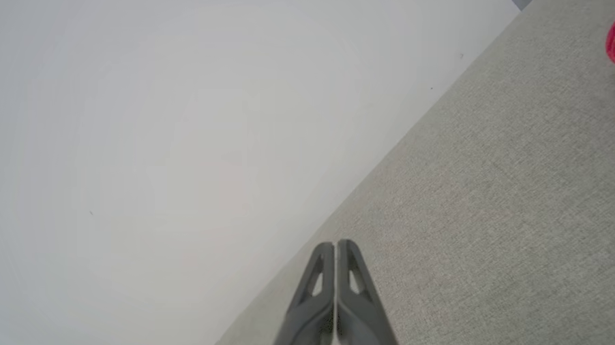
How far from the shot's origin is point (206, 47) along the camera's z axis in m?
0.506

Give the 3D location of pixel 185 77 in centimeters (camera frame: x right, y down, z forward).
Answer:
(-17.9, -14.0, 51.5)

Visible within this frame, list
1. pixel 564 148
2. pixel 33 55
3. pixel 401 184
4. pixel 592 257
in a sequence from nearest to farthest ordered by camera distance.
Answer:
pixel 592 257, pixel 564 148, pixel 401 184, pixel 33 55

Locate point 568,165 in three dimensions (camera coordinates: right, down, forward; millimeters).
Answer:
(156, -4, 190)

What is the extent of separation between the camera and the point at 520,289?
17.4cm

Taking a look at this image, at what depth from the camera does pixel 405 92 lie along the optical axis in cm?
53.3

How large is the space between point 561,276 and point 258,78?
46.0 cm

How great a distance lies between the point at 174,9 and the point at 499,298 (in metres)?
0.522

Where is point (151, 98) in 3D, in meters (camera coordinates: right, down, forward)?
(-0.232, -0.110, 0.522)

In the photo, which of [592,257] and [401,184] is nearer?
[592,257]

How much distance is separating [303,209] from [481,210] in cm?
38.5

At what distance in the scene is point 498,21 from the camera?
50.6 cm

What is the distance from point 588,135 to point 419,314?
0.507ft

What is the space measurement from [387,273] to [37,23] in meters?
0.568

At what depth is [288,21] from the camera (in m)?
0.503

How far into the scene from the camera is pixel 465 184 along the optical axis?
25.5 centimetres

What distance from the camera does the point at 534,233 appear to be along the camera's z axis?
0.184m

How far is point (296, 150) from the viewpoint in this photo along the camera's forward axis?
55.6cm

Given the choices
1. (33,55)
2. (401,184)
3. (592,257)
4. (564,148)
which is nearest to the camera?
(592,257)

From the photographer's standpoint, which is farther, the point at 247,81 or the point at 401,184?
the point at 247,81

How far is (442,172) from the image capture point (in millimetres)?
289

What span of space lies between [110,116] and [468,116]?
49.8 cm
